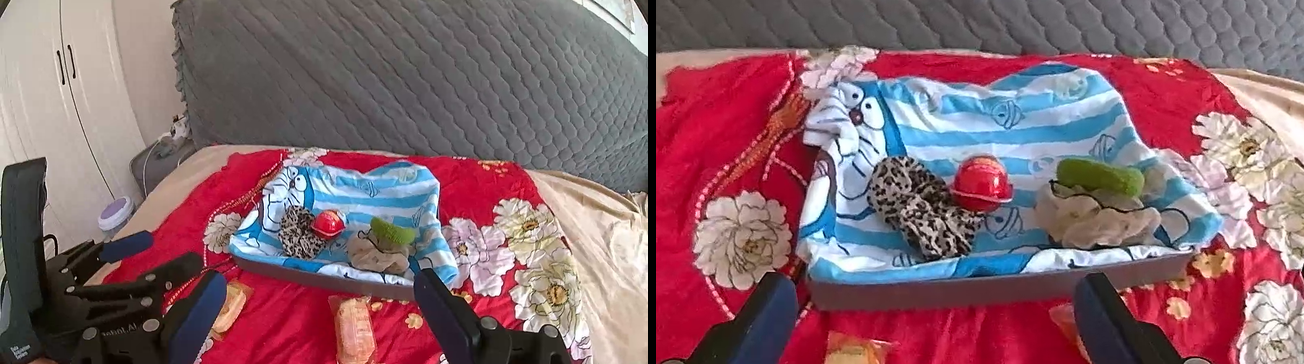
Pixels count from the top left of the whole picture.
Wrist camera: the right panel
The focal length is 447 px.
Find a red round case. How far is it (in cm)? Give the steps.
Position in the image: (983, 182)
Endpoints: (953, 197), (1006, 172)
Size in the image = sqrt((1006 - 953)^2 + (197 - 172)^2) = 59 px
Physical size ≈ 4.7 cm
Distance = focal length * physical size / size in the image = 447 * 4.7 / 59 = 35.6 cm
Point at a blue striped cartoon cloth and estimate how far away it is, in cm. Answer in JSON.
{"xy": [983, 114], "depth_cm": 46.1}
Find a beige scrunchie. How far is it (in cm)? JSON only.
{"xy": [1095, 222], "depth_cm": 31.3}
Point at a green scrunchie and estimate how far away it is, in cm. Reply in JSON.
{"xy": [1099, 175], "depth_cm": 33.3}
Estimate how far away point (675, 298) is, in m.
0.28
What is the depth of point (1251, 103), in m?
0.60
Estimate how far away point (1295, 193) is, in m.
0.40
